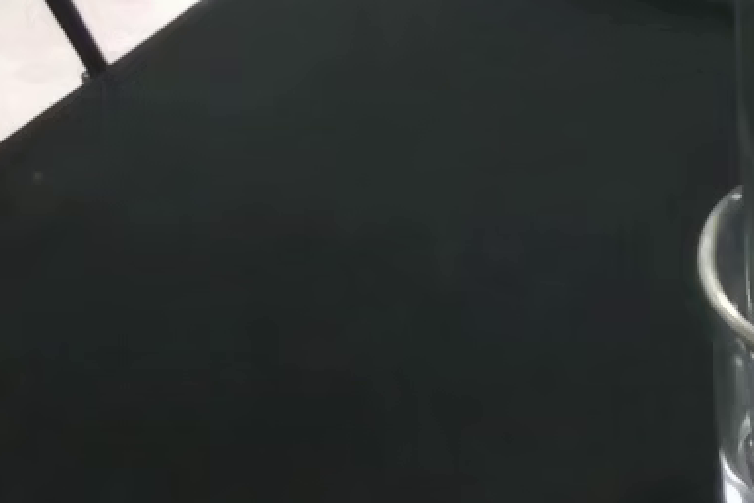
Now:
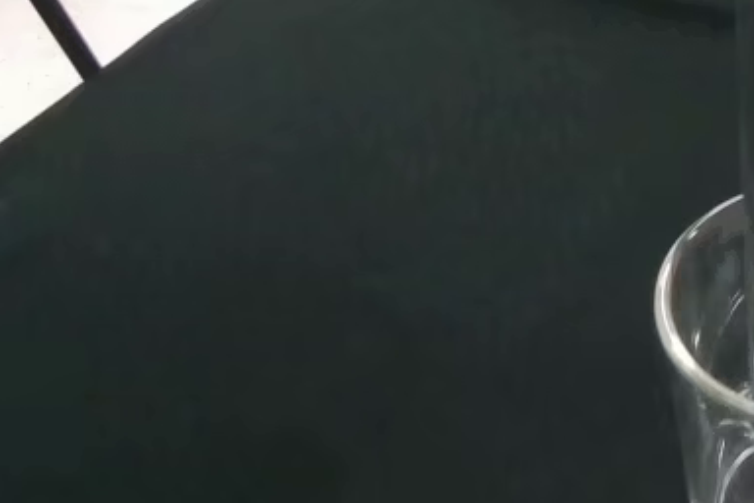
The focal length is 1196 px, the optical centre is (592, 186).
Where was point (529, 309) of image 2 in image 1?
[554, 281]
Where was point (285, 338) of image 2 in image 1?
[322, 306]
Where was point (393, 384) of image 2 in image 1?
[427, 349]
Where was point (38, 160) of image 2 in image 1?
[73, 135]
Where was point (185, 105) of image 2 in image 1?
[215, 85]
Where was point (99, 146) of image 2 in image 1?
[132, 123]
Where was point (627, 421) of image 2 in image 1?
[650, 385]
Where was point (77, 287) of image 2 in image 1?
[117, 256]
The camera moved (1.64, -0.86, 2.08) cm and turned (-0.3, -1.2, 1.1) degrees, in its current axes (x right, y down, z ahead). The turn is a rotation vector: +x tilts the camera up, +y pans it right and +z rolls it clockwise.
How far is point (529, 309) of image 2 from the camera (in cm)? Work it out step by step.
Match in image 1: (554, 281)
Lens distortion: small
Corrected for the turn = (554, 281) rotated by (0.3, 1.2, -1.1) degrees = (581, 275)
Parallax in x = 581 − 529 = 52 px
Pixels from centre = 581 − 592 = -11 px
Depth = (focal length × move right − pixels from centre × move ahead) / parallax = (1196 × 1.64 − (-11) × 2.08) / 52 = (1961.44 − (-22.88)) / 52 = 1984.32 / 52 = 38.2 cm
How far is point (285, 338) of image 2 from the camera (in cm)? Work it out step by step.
Match in image 1: (322, 306)
Lens distortion: small
Corrected for the turn = (322, 306) rotated by (0.3, 1.2, -1.1) degrees = (351, 304)
Parallax in x = 351 − 285 = 66 px
Pixels from centre = 351 − 592 = -241 px
Depth = (focal length × move right − pixels from centre × move ahead) / parallax = (1196 × 1.64 − (-241) × 2.08) / 66 = (1961.44 − (-501.28)) / 66 = 2462.72 / 66 = 37.3 cm
